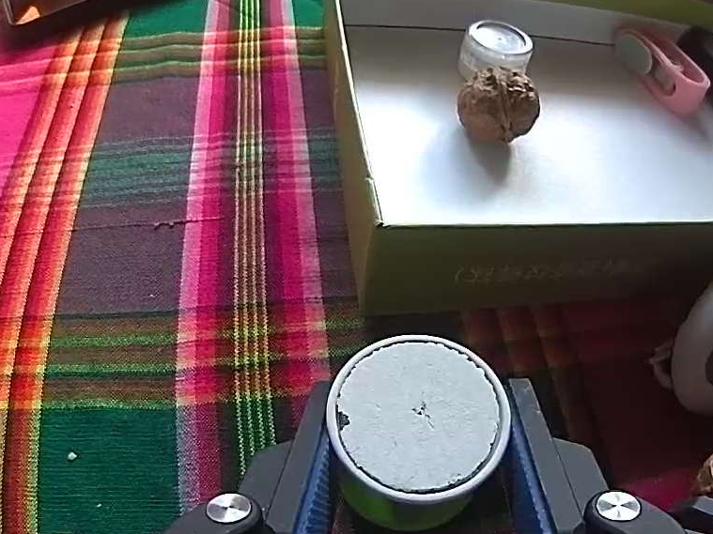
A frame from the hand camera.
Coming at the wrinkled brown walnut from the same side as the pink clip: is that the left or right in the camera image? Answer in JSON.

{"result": "right"}

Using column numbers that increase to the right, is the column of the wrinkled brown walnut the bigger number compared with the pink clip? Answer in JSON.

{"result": "no"}

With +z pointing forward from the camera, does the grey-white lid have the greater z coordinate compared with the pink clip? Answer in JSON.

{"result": "no"}

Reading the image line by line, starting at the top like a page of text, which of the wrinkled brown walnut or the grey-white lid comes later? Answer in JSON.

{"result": "the grey-white lid"}

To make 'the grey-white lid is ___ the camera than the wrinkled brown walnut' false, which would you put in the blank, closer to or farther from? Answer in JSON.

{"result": "farther from"}

